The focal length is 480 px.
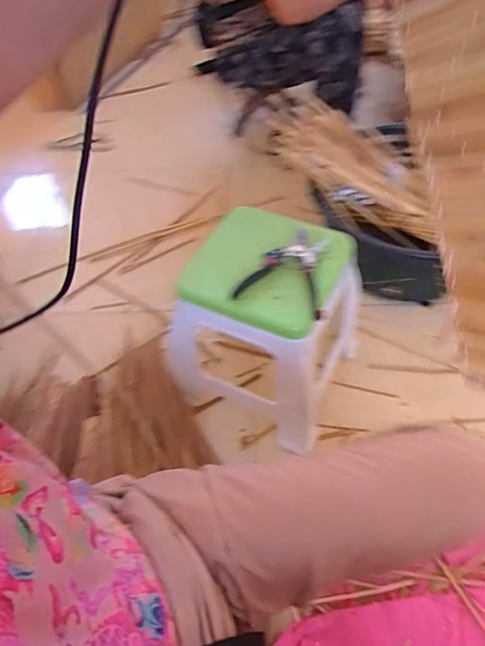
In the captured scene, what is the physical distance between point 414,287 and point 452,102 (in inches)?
36.24

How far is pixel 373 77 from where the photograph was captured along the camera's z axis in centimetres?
200.9

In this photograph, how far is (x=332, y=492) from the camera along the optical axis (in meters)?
0.460

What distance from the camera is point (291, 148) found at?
1191 mm

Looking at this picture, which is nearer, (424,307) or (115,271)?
(424,307)

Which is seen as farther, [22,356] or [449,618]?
[22,356]

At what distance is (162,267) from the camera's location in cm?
130.1

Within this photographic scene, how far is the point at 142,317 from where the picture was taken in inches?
47.57

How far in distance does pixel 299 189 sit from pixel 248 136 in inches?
12.70

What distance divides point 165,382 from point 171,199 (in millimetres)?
785

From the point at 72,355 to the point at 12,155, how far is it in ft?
3.380

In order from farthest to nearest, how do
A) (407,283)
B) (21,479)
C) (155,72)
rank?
(155,72)
(407,283)
(21,479)

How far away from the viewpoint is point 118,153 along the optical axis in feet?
5.588

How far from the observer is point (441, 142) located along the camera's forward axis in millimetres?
323

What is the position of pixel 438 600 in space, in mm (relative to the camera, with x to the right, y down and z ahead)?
(316, 446, 751)

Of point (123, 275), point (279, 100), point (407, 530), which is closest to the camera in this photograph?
point (407, 530)

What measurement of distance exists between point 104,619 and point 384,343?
3.042 ft

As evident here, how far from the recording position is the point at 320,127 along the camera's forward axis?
1.237m

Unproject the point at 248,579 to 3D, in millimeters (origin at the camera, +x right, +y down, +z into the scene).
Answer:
(7, 253, 469)

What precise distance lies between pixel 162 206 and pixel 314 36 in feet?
2.235

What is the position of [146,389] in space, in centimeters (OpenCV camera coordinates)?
(-19.7, 13.9, 100.4)

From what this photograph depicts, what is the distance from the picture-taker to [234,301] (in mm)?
760

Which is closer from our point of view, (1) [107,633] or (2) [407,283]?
(1) [107,633]
